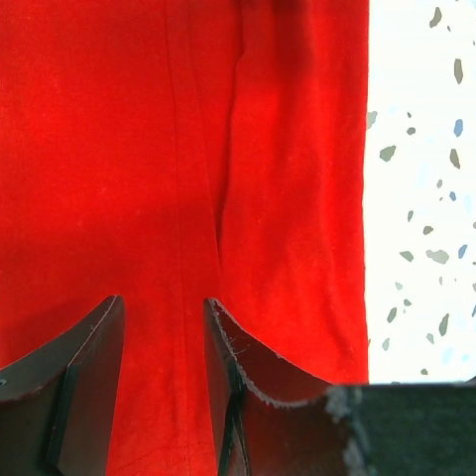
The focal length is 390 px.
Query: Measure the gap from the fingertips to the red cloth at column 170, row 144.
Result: 9.6 cm
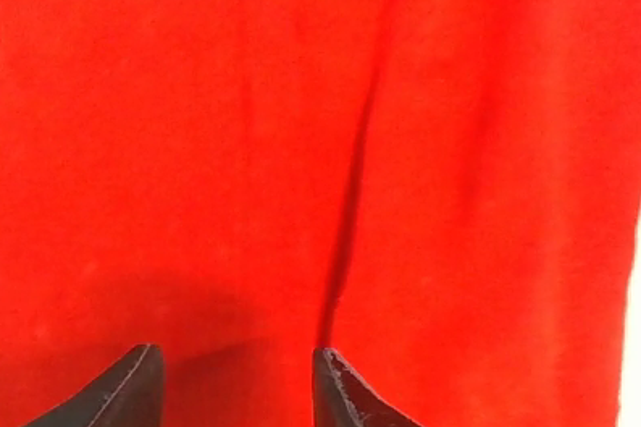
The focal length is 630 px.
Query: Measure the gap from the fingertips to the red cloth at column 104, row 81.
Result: 7.5 cm
